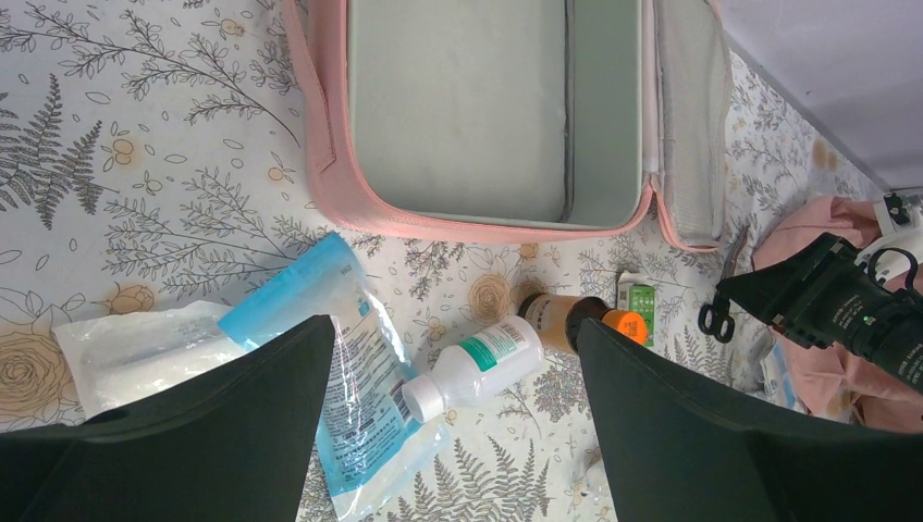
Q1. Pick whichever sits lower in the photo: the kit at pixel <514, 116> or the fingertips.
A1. The fingertips.

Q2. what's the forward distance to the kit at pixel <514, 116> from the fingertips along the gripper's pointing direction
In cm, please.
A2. 24.8 centimetres.

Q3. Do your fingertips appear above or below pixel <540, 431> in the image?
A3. Above.

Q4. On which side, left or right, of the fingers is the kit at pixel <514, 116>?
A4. Right.

